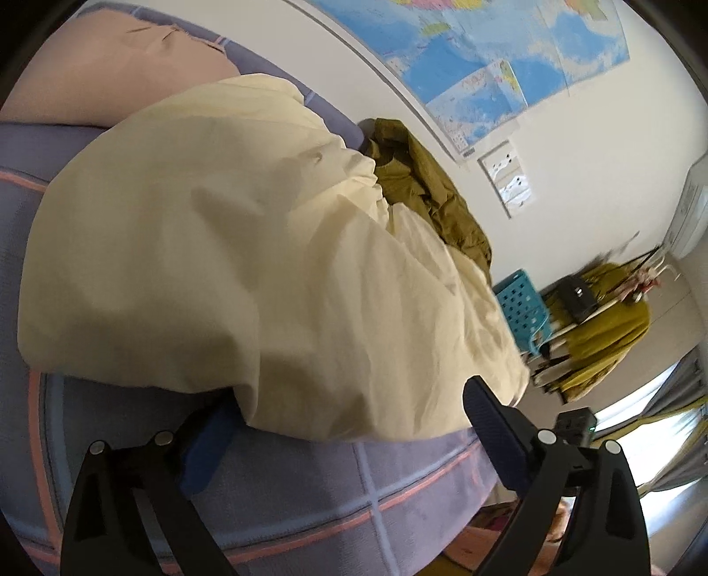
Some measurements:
**Need depth of the olive-brown garment at x=425, y=195 from the camera. I need it in inches. Return JSON.**
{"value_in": 16.3}

**If I'm looking through this camera, how far away is the surface at x=372, y=100 (inches)? Return JSON.**
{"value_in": 13.7}

**How far is the purple plaid bed at x=310, y=496 from me, looking through this camera (inches)? Return JSON.**
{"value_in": 4.4}

**What depth would a depth sensor at the camera report for the blue perforated crate at x=522, y=310 (inches)? Return JSON.**
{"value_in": 33.7}

**Compared to the surface at x=221, y=417, how much farther from the lens is the surface at x=493, y=248 (inches)? Return JSON.**
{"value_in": 26.2}

**What's the camera's distance to the surface at x=328, y=399 (inches)? Return JSON.**
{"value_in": 4.6}

**Please tell me the depth of the surface at x=194, y=446 as seen from the camera. I need it in inches. Return JSON.**
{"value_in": 2.5}

